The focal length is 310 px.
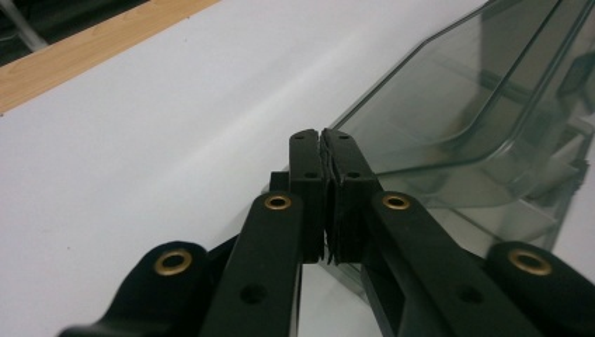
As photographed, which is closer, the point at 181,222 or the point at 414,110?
the point at 181,222

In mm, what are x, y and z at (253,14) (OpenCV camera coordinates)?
(-52, -182, 358)

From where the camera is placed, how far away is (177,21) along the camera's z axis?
0.374 m

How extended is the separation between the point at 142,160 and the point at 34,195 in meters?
0.076

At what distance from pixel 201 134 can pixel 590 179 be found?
1.044 ft

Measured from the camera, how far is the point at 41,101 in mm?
269

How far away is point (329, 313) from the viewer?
0.598ft

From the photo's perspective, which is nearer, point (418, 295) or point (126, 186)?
point (418, 295)

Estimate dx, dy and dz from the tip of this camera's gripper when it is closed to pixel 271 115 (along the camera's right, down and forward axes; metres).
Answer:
(-0.028, -0.042, 0.163)

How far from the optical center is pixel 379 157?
0.796ft

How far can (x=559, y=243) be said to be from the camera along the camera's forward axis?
0.212 meters

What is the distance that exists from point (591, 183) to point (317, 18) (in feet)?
1.003

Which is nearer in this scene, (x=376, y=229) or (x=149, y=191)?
(x=376, y=229)

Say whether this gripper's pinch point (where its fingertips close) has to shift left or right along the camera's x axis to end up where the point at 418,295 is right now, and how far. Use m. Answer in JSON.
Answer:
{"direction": "right", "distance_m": 0.017}

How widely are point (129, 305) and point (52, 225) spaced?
20.8 cm

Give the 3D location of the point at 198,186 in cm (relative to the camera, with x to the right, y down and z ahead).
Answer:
(-7.4, 1.3, 22.8)

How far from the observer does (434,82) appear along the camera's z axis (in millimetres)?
302

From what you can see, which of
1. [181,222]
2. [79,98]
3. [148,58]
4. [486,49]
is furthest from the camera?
[486,49]

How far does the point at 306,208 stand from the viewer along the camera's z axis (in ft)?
0.282

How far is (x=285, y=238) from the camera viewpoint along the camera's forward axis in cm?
6.5

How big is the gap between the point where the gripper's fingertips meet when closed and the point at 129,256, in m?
0.157

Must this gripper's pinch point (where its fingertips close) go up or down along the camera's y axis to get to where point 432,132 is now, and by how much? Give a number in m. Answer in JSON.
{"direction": "up", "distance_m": 0.026}

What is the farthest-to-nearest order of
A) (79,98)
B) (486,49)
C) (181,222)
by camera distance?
(486,49), (79,98), (181,222)

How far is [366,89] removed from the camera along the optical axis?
29.4cm

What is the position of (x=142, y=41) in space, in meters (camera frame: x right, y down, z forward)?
(-0.179, -0.147, 0.350)

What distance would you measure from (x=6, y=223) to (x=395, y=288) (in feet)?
0.846

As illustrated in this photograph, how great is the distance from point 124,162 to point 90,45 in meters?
0.197
